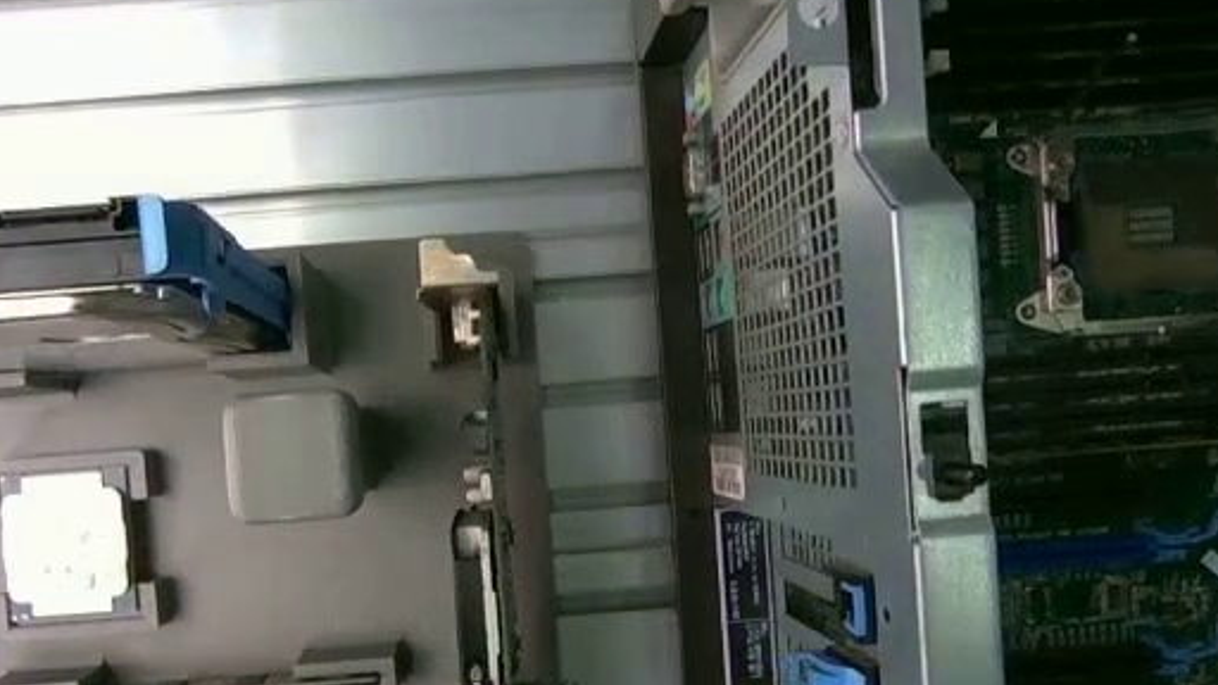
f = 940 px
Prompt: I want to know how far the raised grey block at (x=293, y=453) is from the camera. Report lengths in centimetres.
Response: 20.7

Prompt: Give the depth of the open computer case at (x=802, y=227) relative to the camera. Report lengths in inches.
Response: 9.3

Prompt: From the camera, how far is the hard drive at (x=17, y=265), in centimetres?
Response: 19.6

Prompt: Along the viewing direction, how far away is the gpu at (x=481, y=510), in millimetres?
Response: 283

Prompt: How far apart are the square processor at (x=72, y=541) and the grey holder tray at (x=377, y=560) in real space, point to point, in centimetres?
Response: 10.8

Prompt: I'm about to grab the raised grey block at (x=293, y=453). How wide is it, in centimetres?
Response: 3.0

